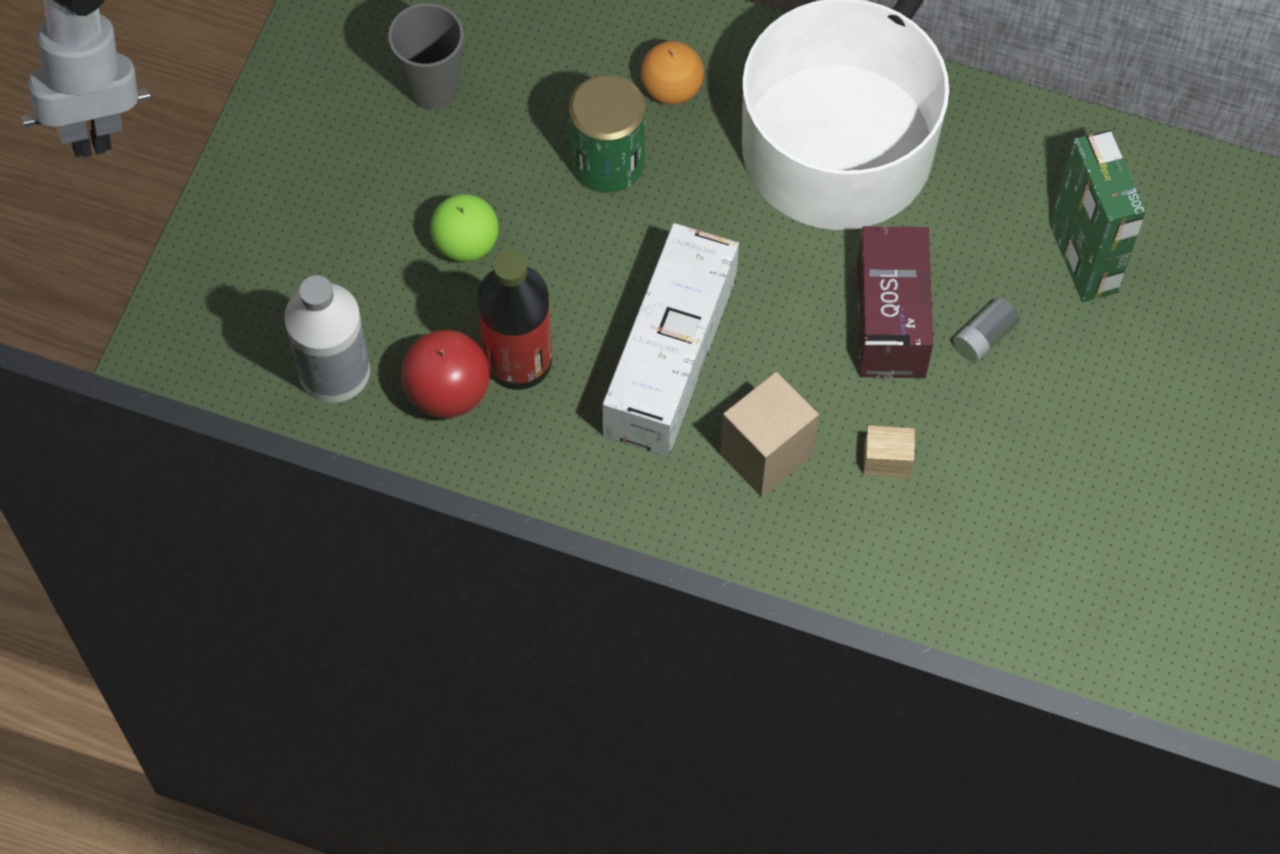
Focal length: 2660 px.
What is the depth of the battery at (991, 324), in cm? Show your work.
True size ≈ 6.9 cm
Opposite edges: (961, 354), (1012, 305)
Size in the image = √((1012 - 961)² + (354 - 305)²) = 71 px
Depth = focal length · true size / size in the image = 2660 · 6.9 / 71 = 258.5 cm
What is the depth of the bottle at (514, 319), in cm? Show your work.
True size ≈ 6.5 cm
Opposite edges: (480, 324), (549, 316)
Size in the image = √((549 - 480)² + (324 - 316)²) = 69 px
Depth = focal length · true size / size in the image = 2660 · 6.5 / 69 = 250.6 cm
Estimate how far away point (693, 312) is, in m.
2.53
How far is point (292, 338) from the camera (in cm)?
247.4
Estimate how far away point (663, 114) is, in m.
2.71
